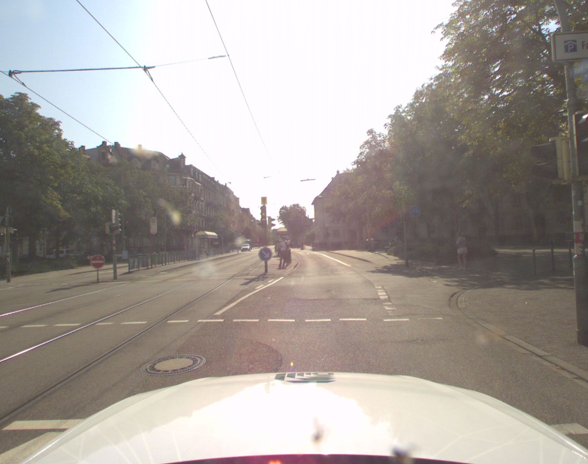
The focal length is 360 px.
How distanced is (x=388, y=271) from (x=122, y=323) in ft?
42.3

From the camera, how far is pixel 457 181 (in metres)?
23.8

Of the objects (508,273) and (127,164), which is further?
(127,164)

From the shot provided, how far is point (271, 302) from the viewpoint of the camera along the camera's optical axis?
907 centimetres

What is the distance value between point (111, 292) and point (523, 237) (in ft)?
150

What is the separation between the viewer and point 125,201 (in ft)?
137

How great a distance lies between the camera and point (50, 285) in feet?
55.1

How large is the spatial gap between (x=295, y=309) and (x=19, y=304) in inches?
336

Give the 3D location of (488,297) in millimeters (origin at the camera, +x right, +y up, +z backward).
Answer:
(4842, -1602, -8879)

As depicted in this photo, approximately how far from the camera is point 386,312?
758 cm

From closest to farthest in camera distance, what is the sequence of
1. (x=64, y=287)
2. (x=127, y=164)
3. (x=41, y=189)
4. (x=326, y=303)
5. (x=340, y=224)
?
(x=326, y=303) → (x=64, y=287) → (x=41, y=189) → (x=127, y=164) → (x=340, y=224)

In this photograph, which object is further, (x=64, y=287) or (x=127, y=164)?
(x=127, y=164)

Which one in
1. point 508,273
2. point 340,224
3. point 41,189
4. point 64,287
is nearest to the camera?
point 508,273

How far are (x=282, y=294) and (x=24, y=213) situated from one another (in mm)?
24918

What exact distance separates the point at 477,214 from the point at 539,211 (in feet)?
45.6

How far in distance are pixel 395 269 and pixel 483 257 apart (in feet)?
27.0

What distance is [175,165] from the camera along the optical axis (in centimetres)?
7139

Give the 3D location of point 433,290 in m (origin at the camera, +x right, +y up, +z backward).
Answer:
(4.09, -1.69, -10.45)

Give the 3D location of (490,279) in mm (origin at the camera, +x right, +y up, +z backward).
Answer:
(6757, -1622, -12256)

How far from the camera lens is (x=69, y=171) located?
28897mm

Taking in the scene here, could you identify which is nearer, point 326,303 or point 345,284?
point 326,303

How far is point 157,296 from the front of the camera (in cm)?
1108

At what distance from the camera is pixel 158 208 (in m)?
49.4
